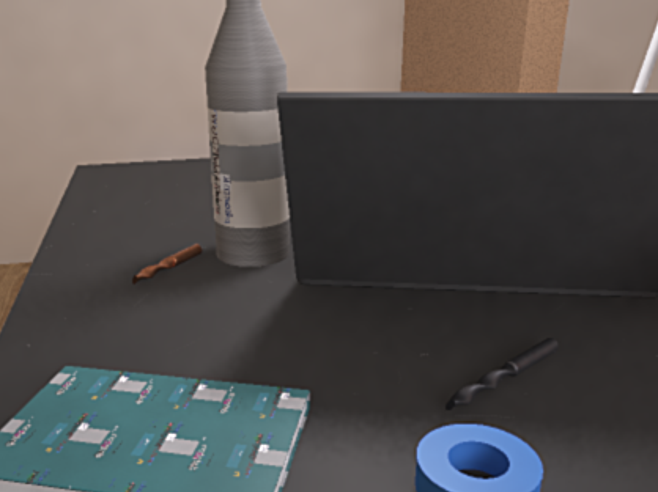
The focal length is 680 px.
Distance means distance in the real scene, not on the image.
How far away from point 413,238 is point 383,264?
0.042 meters

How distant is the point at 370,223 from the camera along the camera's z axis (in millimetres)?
562

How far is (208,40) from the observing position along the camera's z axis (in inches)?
111.09

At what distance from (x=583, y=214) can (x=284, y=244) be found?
28.1cm

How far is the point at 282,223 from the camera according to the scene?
67.2cm

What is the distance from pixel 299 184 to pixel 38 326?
0.799ft

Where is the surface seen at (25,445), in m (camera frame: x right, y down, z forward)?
(-0.172, 0.113, 0.369)

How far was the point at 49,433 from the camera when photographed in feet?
1.249

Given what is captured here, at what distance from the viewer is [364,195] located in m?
0.539

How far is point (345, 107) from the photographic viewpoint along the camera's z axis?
0.480 meters

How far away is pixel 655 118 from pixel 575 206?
0.087m

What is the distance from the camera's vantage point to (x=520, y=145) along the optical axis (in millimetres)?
494

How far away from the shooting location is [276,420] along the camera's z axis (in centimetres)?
39.7

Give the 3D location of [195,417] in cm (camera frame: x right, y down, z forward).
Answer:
(-8.0, 10.3, 39.8)

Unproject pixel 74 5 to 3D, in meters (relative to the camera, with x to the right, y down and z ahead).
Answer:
(-0.993, -0.937, 2.657)

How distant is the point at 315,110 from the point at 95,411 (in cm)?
25.0

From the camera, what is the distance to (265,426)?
390 mm
